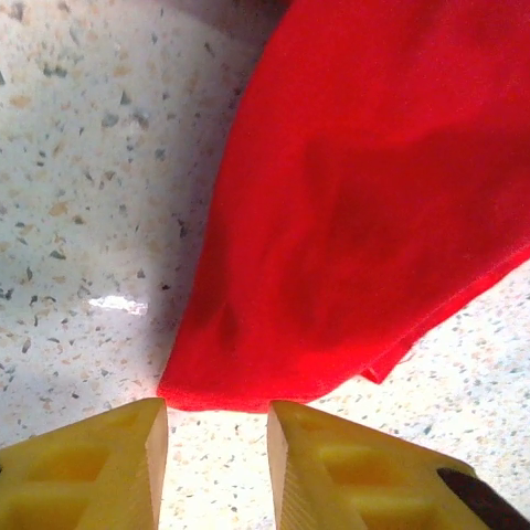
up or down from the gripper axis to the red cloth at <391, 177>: Up.
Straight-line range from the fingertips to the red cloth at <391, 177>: 3.5 inches.
